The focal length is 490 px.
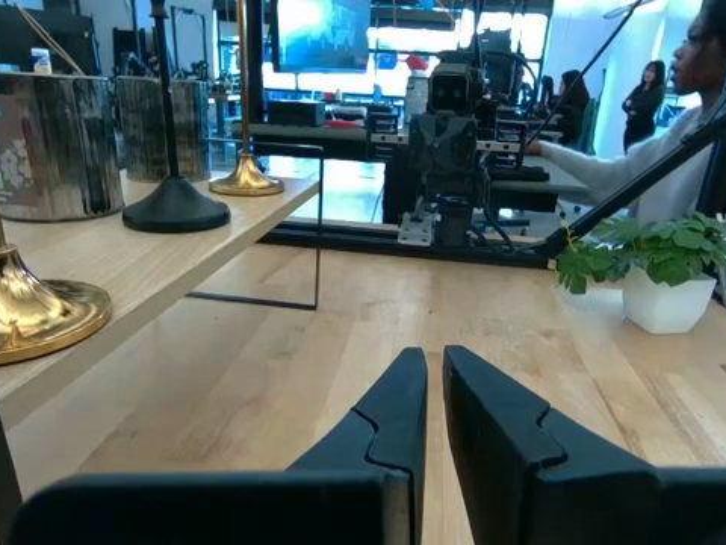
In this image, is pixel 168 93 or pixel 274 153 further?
pixel 274 153

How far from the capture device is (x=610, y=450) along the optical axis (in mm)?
60

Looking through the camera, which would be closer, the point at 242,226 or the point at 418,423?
the point at 418,423

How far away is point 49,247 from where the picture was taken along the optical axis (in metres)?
0.28

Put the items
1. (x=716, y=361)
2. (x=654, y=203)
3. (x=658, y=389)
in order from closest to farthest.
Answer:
(x=658, y=389) → (x=716, y=361) → (x=654, y=203)

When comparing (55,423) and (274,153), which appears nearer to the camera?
(55,423)

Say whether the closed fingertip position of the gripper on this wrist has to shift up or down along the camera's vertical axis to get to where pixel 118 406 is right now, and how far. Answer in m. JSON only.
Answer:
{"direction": "down", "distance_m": 0.084}

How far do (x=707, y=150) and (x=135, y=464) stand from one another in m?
0.79

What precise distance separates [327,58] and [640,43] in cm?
397.6

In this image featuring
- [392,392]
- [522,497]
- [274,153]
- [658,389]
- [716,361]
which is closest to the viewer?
[522,497]

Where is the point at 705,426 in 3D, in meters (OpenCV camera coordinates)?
(0.281, 0.126, 0.385)

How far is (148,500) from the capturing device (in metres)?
0.04

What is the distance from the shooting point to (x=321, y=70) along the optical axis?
3.901 feet

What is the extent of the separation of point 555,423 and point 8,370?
17.4 cm

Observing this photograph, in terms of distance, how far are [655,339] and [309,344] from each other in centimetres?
37.9

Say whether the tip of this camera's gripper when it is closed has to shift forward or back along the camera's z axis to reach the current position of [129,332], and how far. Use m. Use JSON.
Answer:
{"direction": "forward", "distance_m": 0.101}

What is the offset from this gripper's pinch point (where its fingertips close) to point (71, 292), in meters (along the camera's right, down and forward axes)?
(-0.132, -0.012, 0.092)

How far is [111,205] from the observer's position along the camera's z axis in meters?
0.35

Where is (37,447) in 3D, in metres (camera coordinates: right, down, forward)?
(-0.222, 0.119, 0.338)

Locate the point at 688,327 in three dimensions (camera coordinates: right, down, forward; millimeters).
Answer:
(371, 63, 538)

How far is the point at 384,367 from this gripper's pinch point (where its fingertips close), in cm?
35.1

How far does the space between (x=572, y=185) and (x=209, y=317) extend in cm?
83.3

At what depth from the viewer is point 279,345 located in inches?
18.99

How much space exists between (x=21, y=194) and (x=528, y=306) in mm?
513

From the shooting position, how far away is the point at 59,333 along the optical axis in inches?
6.98

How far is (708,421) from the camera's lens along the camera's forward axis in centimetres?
39.1

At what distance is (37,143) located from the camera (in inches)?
11.91
